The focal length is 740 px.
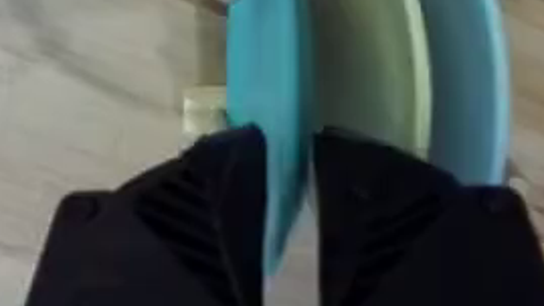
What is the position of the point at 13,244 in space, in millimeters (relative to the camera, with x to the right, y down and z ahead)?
(-112, 39, 326)

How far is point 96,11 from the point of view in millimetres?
284

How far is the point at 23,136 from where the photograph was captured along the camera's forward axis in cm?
30.4

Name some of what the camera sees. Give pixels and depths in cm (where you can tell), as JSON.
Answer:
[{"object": "teal plate", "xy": [265, 45]}, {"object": "yellow plate", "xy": [367, 15]}, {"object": "light blue plate", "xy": [458, 25], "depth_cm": 21.0}]

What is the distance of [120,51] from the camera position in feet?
0.957

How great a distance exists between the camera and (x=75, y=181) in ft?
1.035

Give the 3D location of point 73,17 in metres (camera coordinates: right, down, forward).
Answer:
(-0.076, -0.053, 0.284)

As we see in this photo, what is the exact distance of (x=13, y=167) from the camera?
31.0cm

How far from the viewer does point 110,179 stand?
31.7 centimetres

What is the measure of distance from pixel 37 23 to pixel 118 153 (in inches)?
2.47

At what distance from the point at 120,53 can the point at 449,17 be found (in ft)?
0.451

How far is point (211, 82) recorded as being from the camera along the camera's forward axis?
0.986 feet

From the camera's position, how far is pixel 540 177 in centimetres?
33.8
